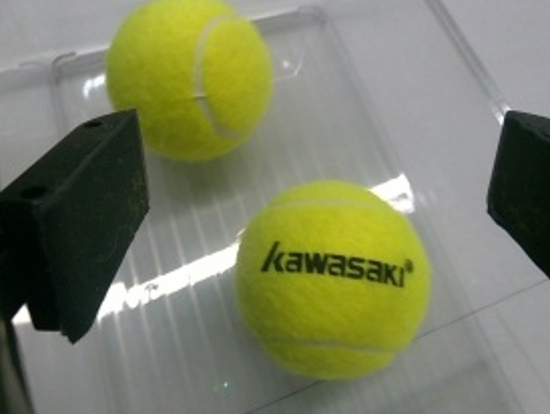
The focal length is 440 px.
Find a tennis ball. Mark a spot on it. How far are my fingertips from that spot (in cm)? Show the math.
Where the fingertips would meet: pixel (310, 154), depth ≈ 10.8 cm
Tennis ball: pixel (334, 270), depth ≈ 12.5 cm
Forward = object depth − fingertip depth = 12.5 − 10.8 = 1.7 cm
Right of the fingertips ≈ 0.8 cm
Down from the fingertips ≈ 3.3 cm
Straight-line distance = √(forward² + right² + down²) = √(1.7² + 0.8² + 3.3²) = 3.8 cm
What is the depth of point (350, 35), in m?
0.24
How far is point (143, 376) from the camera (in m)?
0.16
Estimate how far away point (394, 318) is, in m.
0.13
